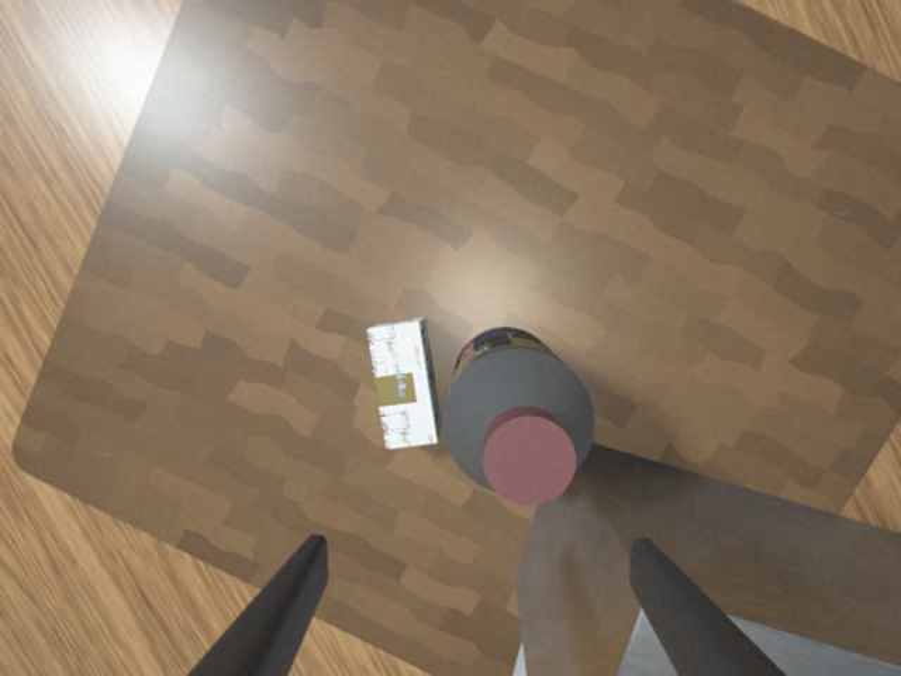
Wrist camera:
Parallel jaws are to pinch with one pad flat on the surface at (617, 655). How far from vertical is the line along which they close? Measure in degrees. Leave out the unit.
88
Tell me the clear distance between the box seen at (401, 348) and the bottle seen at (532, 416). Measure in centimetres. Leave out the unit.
1.1
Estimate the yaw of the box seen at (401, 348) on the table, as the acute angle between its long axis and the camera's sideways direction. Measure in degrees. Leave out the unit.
82
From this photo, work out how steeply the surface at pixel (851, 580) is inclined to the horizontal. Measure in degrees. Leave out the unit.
90
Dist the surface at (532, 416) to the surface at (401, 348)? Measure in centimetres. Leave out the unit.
12.1
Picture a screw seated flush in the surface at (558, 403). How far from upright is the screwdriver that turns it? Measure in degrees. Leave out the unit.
57
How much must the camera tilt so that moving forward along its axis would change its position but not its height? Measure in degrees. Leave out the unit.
83
